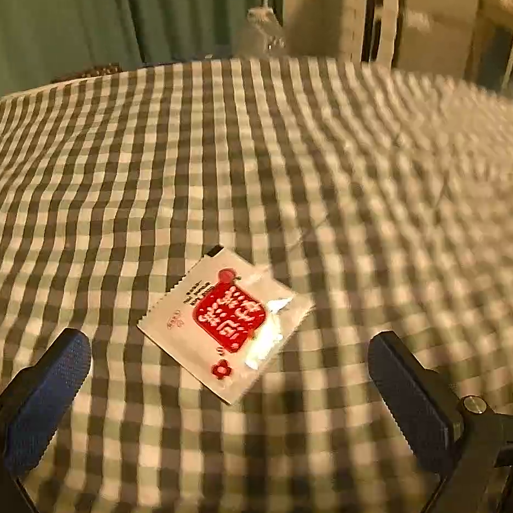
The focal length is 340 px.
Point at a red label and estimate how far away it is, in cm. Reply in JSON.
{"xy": [227, 312], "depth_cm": 16.1}
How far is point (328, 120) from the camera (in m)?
0.25
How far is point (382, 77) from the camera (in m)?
0.29
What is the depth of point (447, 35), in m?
1.10
